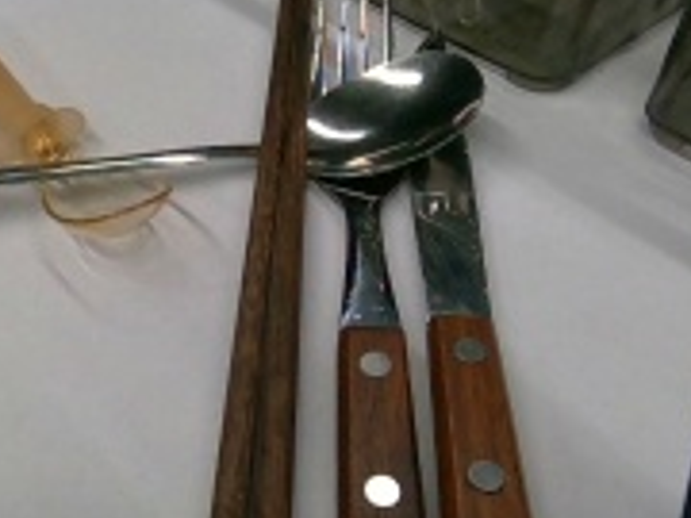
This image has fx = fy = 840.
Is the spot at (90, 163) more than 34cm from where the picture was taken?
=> no
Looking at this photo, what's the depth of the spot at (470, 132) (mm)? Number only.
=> 225
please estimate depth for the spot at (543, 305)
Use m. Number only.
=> 0.185
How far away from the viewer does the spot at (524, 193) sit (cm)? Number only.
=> 20.9
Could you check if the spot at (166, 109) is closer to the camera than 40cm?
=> yes
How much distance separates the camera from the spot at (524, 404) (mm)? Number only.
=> 166
